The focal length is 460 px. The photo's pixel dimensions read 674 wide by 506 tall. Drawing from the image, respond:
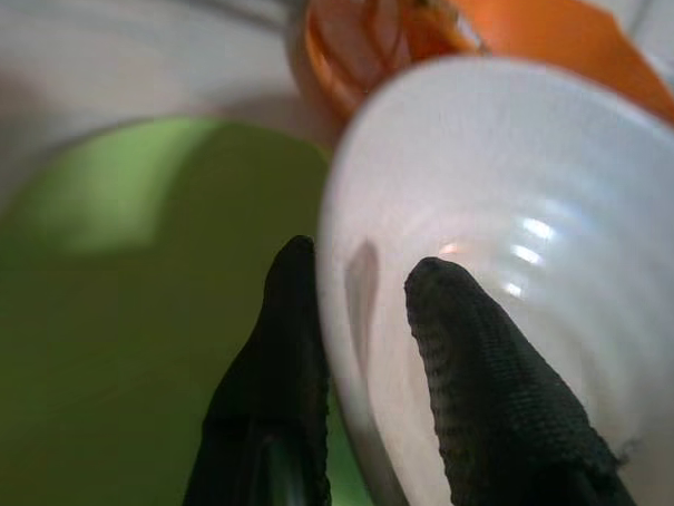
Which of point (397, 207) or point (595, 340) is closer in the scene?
point (397, 207)

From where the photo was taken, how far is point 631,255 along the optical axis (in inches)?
5.99

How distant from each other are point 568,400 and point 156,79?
0.20 meters

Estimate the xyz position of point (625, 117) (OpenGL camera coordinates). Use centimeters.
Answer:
(9.1, 4.3, -14.0)

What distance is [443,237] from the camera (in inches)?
5.75

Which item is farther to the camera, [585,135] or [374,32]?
[374,32]

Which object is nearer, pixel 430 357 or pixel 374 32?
pixel 430 357

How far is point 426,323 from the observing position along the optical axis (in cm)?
8.2

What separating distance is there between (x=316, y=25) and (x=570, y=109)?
158 mm

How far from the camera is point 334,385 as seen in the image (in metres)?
0.07

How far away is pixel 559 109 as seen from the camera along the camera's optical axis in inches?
5.47

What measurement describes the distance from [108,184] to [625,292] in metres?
0.18

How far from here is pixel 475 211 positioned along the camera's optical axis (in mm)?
149

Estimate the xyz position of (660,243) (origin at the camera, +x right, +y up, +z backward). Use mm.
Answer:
(107, 3, -147)

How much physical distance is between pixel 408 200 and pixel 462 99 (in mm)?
32

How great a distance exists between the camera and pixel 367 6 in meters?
0.23

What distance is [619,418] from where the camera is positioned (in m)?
0.14

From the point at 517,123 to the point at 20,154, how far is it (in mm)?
160

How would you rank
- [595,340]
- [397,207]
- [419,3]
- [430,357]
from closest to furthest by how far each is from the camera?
[430,357]
[397,207]
[595,340]
[419,3]

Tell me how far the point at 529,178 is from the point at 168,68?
0.16m

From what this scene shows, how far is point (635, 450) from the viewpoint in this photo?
0.14 metres

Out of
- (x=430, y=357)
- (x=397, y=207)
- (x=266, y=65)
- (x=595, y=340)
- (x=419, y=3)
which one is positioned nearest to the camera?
(x=430, y=357)

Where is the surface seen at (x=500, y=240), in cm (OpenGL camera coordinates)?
(5.7, 0.4, -15.5)
